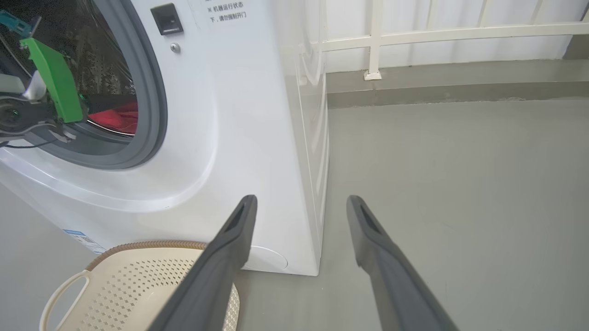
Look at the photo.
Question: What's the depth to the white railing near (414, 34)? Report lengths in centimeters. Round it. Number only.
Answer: 77

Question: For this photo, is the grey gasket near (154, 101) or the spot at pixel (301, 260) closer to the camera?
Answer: grey gasket near (154, 101)

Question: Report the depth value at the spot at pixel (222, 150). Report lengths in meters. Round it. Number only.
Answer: 0.24

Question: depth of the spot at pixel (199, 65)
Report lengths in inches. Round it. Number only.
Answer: 8

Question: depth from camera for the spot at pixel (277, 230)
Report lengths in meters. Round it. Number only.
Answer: 0.32

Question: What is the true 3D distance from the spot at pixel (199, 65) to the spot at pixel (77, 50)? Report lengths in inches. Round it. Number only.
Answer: 18

